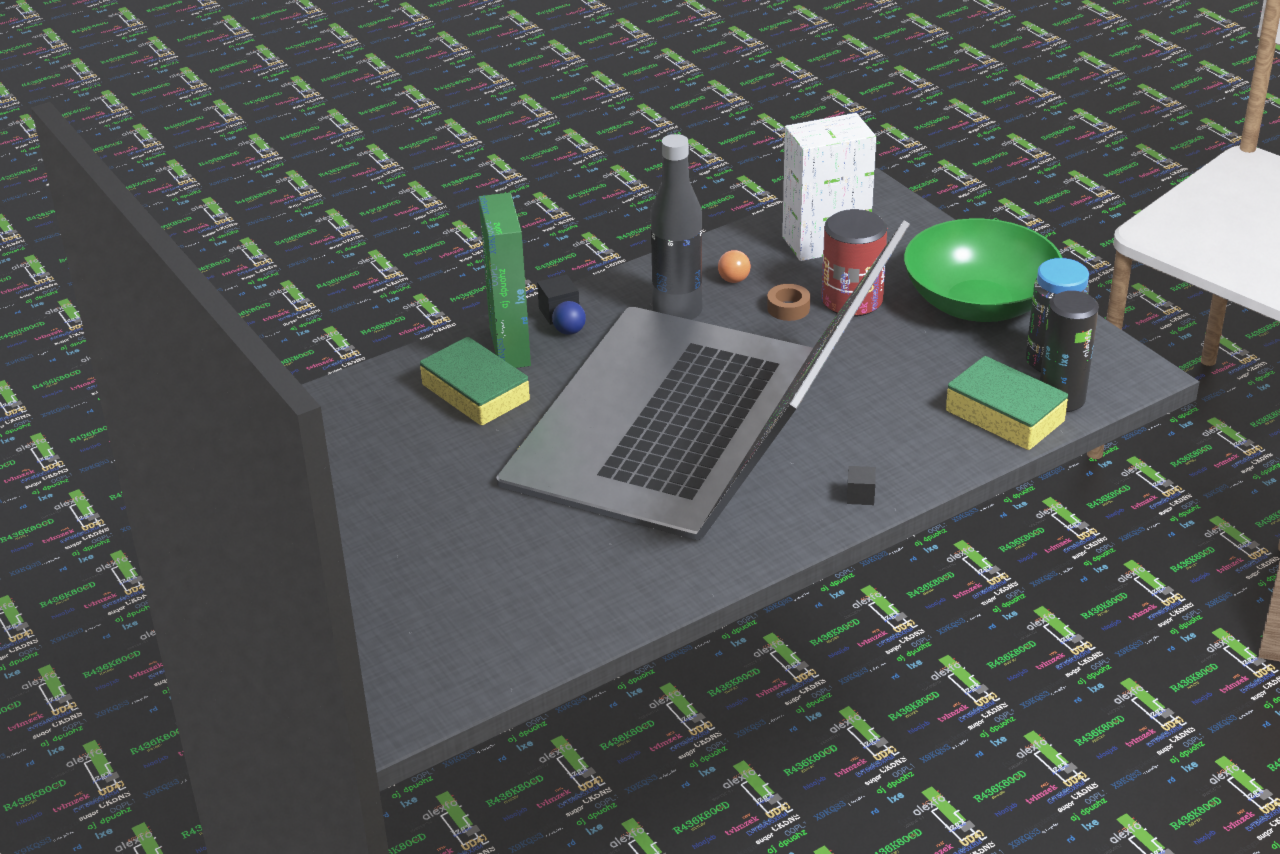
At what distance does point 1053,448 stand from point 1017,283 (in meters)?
0.31

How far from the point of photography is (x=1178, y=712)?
3.06m

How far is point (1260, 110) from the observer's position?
11.278 feet

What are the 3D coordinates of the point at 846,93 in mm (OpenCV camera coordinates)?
(480, -776, 4644)

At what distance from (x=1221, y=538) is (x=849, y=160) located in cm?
130.7

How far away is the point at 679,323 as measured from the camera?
237.2 cm

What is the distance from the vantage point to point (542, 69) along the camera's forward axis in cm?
477.3

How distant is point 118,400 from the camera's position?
2102 millimetres

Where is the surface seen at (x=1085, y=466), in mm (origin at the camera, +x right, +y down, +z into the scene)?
(790, 70, 3541)

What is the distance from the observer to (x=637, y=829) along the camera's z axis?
2.91m

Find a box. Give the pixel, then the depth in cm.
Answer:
(505, 278), 225.0 cm

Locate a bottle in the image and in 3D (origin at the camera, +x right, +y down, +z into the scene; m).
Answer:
(676,236), at (0.042, -0.221, 2.320)

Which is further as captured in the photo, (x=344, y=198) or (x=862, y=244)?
(x=344, y=198)

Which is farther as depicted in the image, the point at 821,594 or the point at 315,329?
the point at 315,329

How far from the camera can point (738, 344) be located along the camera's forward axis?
2.33 metres

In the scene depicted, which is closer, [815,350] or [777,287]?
[815,350]

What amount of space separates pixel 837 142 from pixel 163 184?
237.2 cm

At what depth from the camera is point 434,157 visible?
445.5cm

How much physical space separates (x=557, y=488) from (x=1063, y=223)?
2.32m
